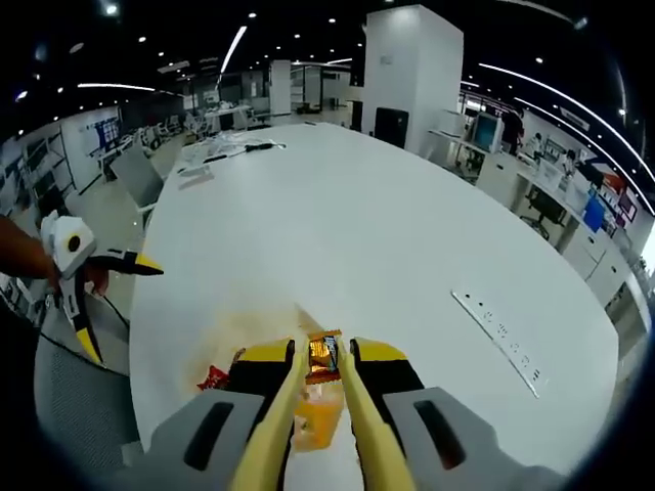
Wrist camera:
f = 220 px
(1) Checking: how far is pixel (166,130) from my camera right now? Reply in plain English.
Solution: Pixel (166,130) sits 446.7 cm from the camera.
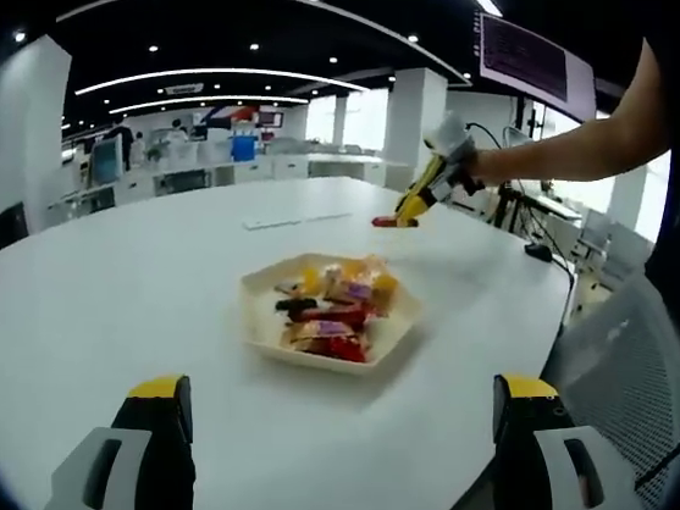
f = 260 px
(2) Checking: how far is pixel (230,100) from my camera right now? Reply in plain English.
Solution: Pixel (230,100) sits 556.6 cm from the camera.
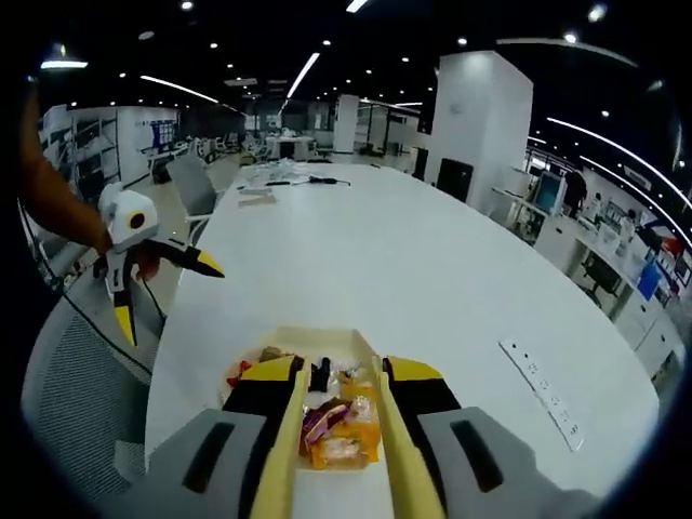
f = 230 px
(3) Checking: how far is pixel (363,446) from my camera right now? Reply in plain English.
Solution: Pixel (363,446) sits 17.6 cm from the camera.
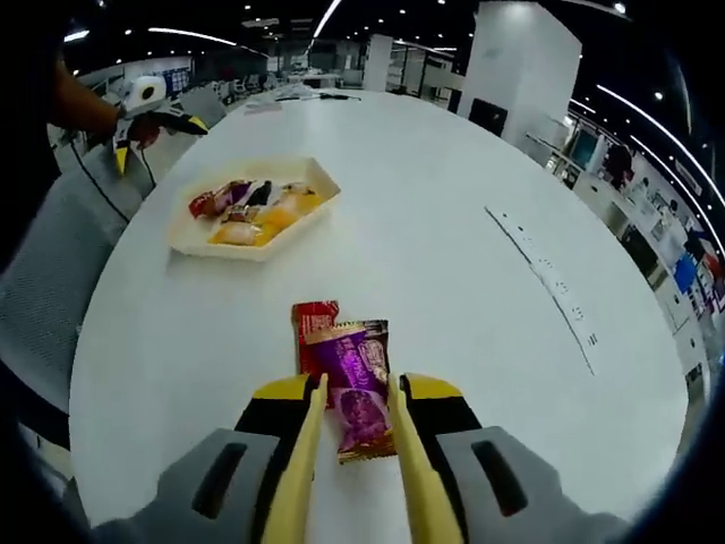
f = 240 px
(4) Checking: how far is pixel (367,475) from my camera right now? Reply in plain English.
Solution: Pixel (367,475) sits 11.0 cm from the camera.
